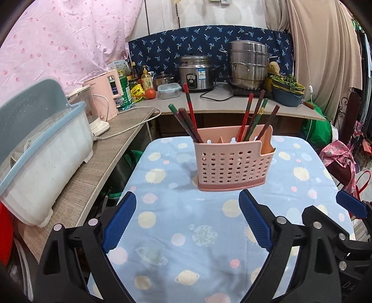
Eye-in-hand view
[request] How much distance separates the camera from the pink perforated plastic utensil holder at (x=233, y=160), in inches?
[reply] 11.3 in.
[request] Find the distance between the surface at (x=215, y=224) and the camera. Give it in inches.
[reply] 11.0 in.
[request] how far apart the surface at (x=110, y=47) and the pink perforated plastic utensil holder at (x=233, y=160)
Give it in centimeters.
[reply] 114.0 cm.
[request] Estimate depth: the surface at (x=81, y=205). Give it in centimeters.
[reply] 26.1 cm.
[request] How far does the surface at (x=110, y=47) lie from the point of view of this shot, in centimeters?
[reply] 74.6 cm.
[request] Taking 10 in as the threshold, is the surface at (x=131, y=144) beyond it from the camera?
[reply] Yes.
